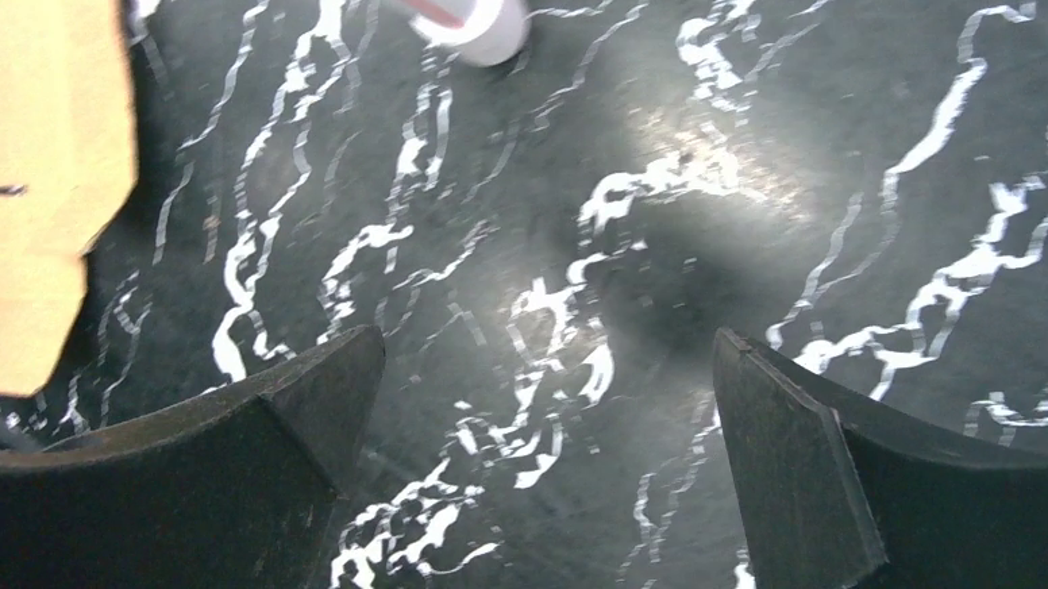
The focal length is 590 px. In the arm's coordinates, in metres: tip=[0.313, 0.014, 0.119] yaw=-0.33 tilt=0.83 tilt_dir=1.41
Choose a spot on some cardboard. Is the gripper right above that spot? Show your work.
Cardboard: pixel (65, 81)
Where the gripper would land: (597, 296)
Error right in the image: about -0.261 m
Error up in the image: about 0.104 m
Image right, in the arm's axes = (cos(yaw), sin(yaw)) = (cos(-0.33), sin(-0.33)) = (0.946, -0.324)
Image up, in the arm's axes = (-sin(yaw), cos(yaw)) = (0.324, 0.946)
Move = error right * image right + error up * image up = -0.261 * (0.946, -0.324) + 0.104 * (0.324, 0.946) = (-0.213, 0.183) m
Target = tip + move = (0.313, 0.014) + (-0.213, 0.183) = (0.100, 0.197) m
Length of the move = sqrt((-0.213)^2 + 0.183^2) = 0.281 m
Lined up (within 0.02 m)? 0.281 >= 0.02, so no
